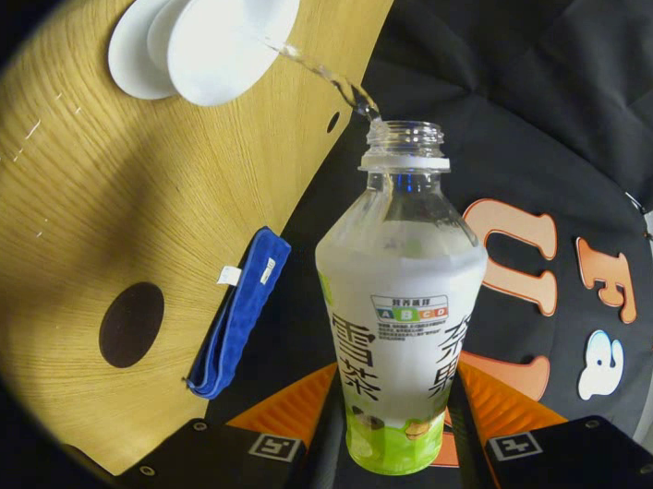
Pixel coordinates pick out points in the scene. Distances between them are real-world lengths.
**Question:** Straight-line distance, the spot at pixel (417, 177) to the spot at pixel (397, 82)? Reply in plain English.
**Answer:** About 75.6 centimeters.

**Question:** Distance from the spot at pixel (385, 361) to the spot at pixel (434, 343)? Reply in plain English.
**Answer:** About 1.7 centimeters apart.

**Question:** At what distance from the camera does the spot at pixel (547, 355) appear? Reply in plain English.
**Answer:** It's 46.4 centimeters away.

